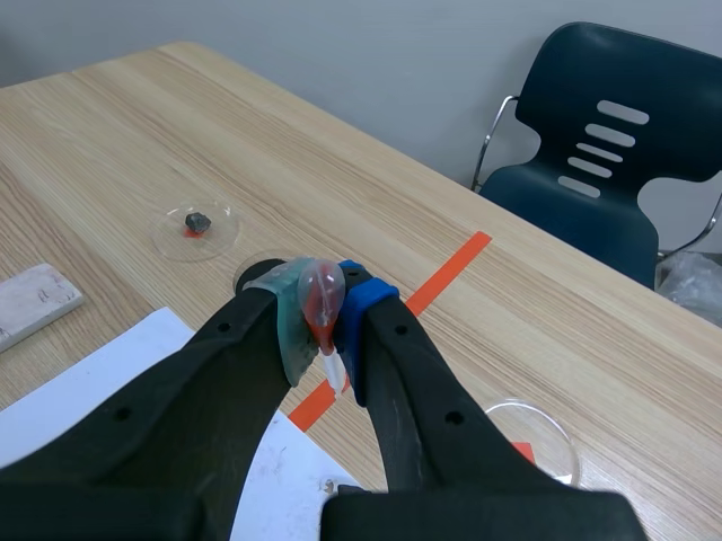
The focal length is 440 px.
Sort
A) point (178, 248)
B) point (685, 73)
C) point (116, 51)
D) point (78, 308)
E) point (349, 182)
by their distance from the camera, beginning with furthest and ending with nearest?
point (116, 51) → point (685, 73) → point (349, 182) → point (178, 248) → point (78, 308)

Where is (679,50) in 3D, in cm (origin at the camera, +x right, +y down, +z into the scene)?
(61.5, -43.2, 85.9)

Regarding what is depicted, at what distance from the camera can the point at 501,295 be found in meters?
0.48

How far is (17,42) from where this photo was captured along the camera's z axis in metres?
1.12

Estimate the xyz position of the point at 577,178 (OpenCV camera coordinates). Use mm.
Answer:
(525, -226, 1104)

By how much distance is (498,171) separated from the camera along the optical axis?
3.707ft

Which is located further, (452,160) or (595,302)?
(452,160)

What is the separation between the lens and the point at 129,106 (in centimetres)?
63.6

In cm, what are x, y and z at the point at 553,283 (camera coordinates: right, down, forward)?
(21.2, 1.7, 50.4)

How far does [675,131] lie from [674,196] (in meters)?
0.27

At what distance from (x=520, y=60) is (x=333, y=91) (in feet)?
1.55

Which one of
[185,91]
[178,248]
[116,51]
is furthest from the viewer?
[116,51]

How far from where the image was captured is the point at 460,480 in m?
0.06

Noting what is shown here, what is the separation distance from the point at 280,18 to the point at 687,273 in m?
1.48

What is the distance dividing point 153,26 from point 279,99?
62.6 cm

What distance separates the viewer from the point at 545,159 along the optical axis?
110.8 centimetres

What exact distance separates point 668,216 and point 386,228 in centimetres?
101.2

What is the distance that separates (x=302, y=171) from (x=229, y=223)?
0.433ft

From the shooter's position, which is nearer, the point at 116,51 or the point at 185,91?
the point at 185,91

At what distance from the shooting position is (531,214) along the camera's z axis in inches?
40.92

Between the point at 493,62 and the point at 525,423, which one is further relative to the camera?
the point at 493,62

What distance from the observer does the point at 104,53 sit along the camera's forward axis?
1.13 meters

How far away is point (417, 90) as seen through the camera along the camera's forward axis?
112.1 cm
